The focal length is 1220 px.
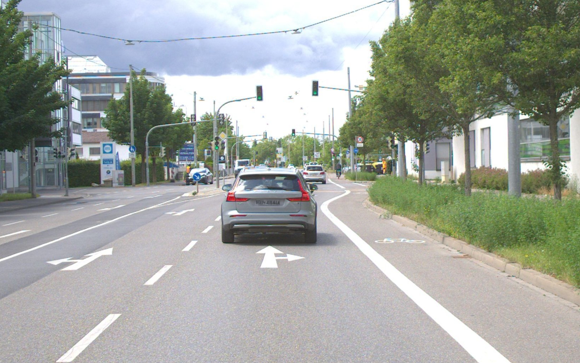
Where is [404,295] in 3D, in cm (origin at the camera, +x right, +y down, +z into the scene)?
(129, 128, 1379)

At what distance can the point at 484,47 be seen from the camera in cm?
2198

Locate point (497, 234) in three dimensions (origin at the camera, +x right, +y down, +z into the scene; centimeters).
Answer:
(333, 85, 1965)

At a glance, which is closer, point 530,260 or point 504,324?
point 504,324

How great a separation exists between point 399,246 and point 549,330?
1074cm

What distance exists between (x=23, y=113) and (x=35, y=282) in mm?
47575

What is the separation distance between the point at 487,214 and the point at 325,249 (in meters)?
2.85

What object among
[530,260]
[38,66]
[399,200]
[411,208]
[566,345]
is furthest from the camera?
[38,66]

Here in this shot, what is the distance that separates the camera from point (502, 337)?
10520 millimetres

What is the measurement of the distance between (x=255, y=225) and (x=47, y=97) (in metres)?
42.7

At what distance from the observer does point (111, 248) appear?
69.9 feet

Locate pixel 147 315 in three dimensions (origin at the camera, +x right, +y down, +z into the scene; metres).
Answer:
(-1.41, 1.31, 11.99)

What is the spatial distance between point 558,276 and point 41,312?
6.24 m

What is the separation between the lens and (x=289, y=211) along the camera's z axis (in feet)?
73.4

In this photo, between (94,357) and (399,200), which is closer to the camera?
(94,357)

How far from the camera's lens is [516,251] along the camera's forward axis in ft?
59.7

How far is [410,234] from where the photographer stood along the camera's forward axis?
24.7m

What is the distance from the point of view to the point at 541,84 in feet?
76.2

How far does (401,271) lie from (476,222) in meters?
4.93

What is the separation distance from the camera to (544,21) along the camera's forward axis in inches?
840

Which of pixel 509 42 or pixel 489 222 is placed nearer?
pixel 489 222

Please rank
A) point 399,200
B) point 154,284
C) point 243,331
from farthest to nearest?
point 399,200
point 154,284
point 243,331

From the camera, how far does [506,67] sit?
2193 cm
